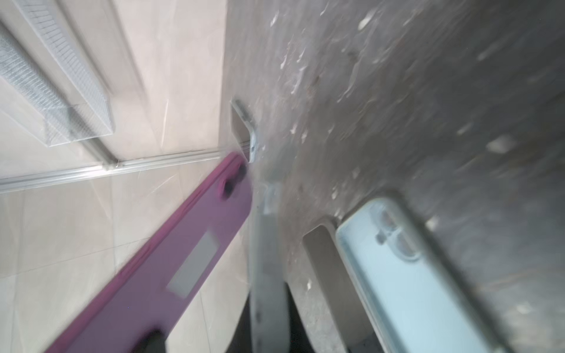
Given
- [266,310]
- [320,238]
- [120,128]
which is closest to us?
[266,310]

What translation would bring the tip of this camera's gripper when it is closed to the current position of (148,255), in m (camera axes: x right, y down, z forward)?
(-0.063, -0.012, 0.010)

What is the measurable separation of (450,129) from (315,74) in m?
0.122

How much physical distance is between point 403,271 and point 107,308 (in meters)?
0.174

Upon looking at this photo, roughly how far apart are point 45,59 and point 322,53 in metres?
0.591

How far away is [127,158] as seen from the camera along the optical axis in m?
0.792

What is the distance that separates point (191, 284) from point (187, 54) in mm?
532

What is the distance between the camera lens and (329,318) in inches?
9.75

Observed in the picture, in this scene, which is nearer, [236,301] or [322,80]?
[322,80]

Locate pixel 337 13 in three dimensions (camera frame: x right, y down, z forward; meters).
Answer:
(0.053, -0.119, 0.153)

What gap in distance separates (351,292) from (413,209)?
0.103m

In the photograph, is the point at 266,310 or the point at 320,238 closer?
the point at 266,310

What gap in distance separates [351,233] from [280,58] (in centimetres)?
20.4

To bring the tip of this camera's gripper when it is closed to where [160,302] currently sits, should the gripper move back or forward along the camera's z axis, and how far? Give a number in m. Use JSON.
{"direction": "forward", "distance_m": 0.024}

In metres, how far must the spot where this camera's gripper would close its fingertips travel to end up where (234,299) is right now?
0.767

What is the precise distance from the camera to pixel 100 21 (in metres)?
0.391

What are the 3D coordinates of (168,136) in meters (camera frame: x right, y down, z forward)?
(-0.388, -0.145, 0.752)

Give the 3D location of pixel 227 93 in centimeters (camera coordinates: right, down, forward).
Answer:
(-11.3, -20.7, 52.5)

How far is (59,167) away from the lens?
28.09 inches

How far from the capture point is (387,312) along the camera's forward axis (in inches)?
6.23

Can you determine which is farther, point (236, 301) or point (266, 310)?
point (236, 301)

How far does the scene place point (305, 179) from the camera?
241mm

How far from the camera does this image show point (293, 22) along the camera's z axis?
206 millimetres

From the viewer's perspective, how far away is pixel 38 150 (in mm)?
616

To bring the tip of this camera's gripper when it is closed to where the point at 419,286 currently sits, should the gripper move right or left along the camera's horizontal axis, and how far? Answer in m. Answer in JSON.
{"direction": "right", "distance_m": 0.099}

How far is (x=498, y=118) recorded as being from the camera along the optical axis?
86mm

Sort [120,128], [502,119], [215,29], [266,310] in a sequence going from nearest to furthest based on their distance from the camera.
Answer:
1. [266,310]
2. [502,119]
3. [215,29]
4. [120,128]
